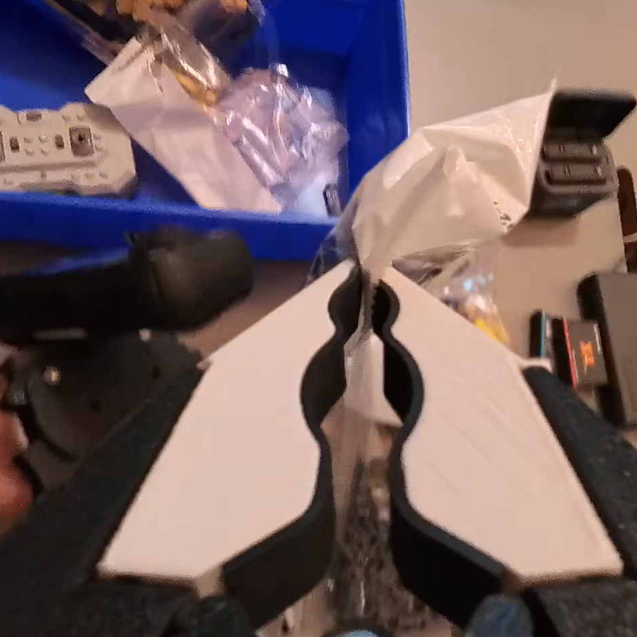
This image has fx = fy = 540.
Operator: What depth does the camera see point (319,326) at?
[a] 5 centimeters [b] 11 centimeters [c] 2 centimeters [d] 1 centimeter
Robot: [b] 11 centimeters
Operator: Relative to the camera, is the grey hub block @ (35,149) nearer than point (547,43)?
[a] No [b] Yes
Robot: [b] Yes
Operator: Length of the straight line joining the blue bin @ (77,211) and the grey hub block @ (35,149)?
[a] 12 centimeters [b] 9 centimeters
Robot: [b] 9 centimeters
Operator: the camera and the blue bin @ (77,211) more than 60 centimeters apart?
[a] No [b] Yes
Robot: [a] No
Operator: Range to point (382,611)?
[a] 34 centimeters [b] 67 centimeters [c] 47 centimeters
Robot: [a] 34 centimeters
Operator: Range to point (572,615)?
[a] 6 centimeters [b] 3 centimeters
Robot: [a] 6 centimeters
